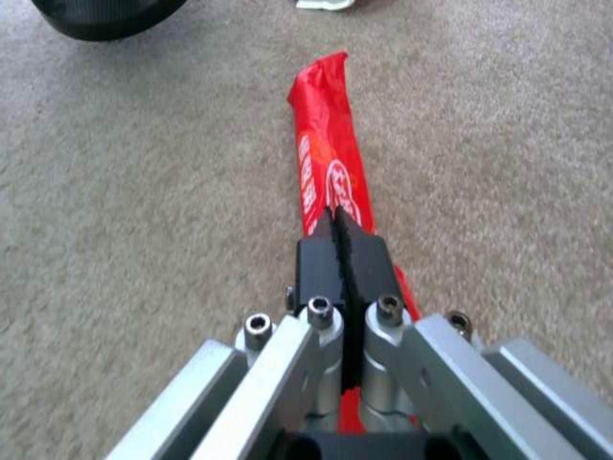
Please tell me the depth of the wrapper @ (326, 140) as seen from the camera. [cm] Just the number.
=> 19.2
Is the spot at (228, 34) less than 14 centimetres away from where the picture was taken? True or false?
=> False
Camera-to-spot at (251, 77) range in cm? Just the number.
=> 28.8
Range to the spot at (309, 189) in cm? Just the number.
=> 18.4
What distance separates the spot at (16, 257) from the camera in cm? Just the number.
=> 20.5
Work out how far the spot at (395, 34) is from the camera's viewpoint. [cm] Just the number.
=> 31.2
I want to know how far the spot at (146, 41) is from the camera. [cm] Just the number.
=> 33.1
